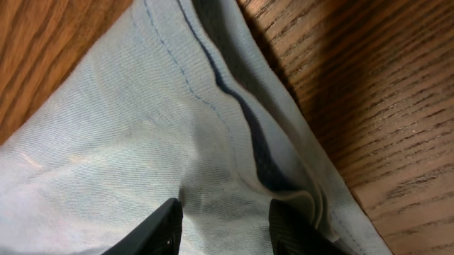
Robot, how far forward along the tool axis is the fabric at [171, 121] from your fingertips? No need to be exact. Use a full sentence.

The along-axis distance from the fingertips to the fabric at [171, 121] works out to 1 cm.

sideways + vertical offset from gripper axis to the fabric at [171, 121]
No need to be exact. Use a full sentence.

Aligning the claw with the fabric at [171, 121] in the gripper's frame takes 2 cm left and 4 cm up.

